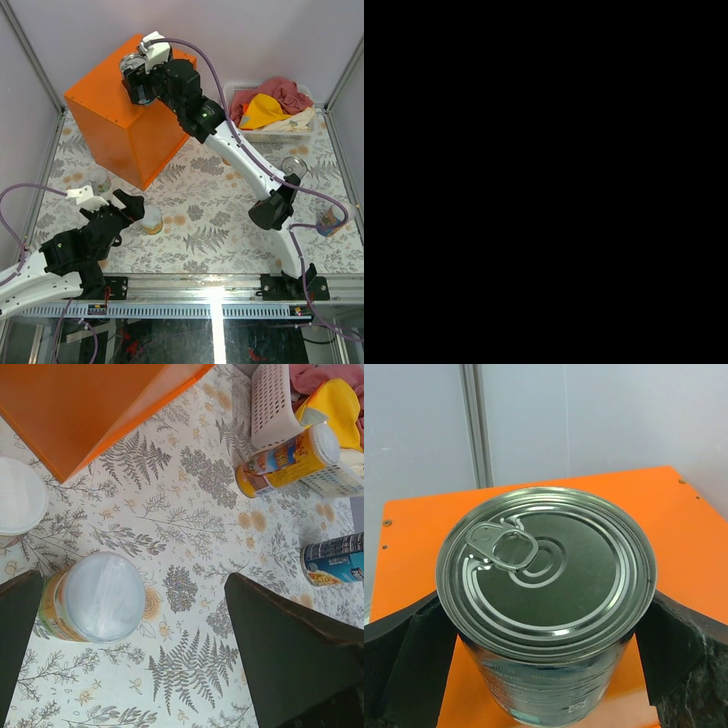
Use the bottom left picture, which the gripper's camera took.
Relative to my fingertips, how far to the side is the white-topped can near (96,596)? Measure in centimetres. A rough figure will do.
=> 3cm left
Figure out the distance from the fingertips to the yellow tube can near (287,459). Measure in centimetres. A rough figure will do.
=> 41cm
